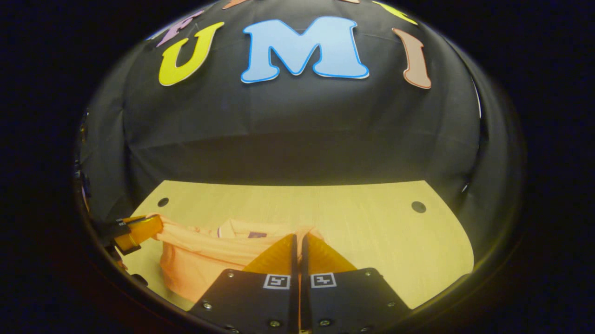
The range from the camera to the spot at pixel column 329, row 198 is 16 inches.
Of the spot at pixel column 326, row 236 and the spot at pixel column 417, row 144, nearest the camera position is the spot at pixel column 326, row 236.
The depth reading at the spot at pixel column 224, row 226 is 12 inches.
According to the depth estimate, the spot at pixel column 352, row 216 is 13 inches from the camera.
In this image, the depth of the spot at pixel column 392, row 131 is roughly 14 inches.
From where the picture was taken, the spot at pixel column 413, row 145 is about 15 inches away.
